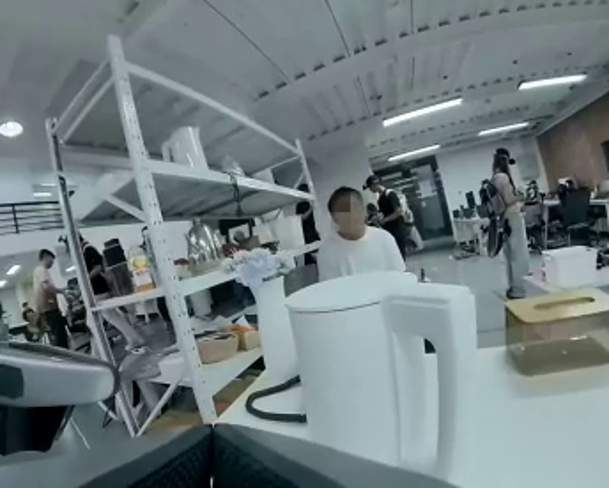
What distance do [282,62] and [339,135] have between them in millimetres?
2573

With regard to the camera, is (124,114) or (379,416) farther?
(124,114)

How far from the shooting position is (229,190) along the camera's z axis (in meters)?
1.38

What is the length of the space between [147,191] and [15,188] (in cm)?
642.3

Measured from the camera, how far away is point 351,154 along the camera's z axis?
578.9 cm

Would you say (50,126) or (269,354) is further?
(50,126)

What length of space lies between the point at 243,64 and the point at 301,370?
2.97m

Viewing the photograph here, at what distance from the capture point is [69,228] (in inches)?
35.55

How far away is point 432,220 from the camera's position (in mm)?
5509

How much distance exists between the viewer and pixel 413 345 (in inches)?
8.81

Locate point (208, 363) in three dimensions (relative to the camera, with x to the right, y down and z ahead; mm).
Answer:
(-365, 472, 940)

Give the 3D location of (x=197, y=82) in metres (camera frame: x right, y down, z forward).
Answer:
(-0.878, -1.536, 2.223)

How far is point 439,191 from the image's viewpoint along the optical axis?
5.47m

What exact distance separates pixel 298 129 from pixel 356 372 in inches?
188.60

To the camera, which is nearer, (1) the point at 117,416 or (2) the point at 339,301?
(2) the point at 339,301

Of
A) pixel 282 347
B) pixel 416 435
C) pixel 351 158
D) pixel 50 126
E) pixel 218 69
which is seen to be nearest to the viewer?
pixel 416 435

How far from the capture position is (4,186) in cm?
343.8

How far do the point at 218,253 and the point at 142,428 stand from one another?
896mm

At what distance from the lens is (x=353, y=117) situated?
4.67m

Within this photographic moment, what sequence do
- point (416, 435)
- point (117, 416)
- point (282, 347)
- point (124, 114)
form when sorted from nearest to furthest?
point (416, 435)
point (282, 347)
point (124, 114)
point (117, 416)

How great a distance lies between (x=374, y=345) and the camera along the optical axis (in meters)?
0.22

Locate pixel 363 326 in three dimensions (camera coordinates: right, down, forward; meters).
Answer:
(0.052, 0.067, 0.225)

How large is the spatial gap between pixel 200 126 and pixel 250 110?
191.6 cm
